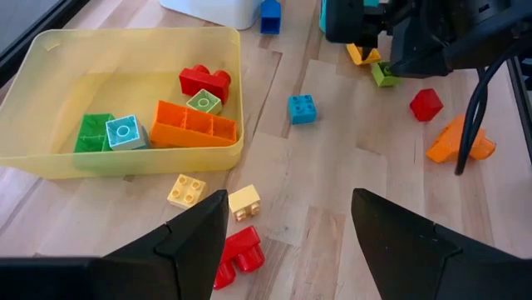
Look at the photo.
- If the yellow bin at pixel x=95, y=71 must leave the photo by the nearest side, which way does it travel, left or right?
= left
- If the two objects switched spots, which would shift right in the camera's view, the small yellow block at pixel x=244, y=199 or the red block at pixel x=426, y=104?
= the small yellow block
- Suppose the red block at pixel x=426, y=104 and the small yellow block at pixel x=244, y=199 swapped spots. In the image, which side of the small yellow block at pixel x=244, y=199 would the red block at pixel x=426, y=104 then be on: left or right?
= left
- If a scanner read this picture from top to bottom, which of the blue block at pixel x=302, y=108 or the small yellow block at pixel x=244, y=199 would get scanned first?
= the blue block
